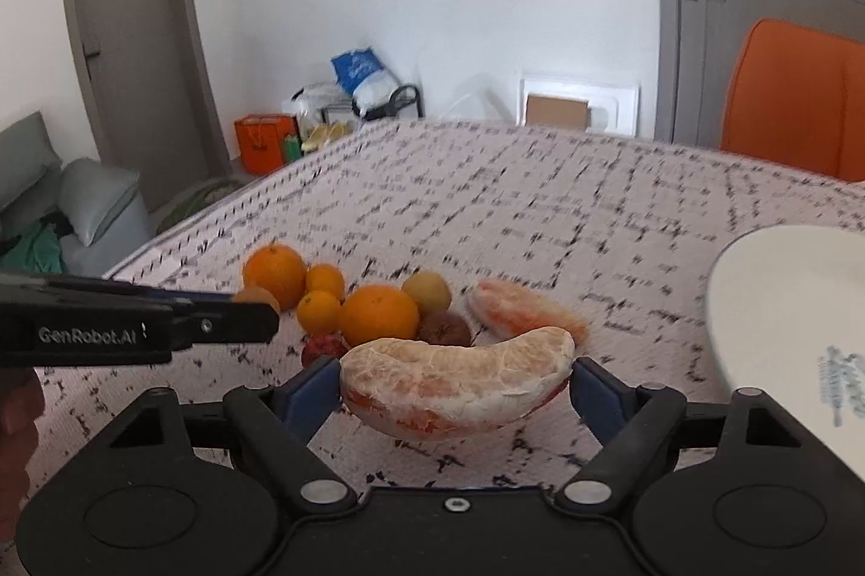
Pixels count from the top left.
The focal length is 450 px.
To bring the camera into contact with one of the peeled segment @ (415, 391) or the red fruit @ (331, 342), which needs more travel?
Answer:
The red fruit.
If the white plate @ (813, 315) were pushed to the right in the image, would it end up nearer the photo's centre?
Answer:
No.
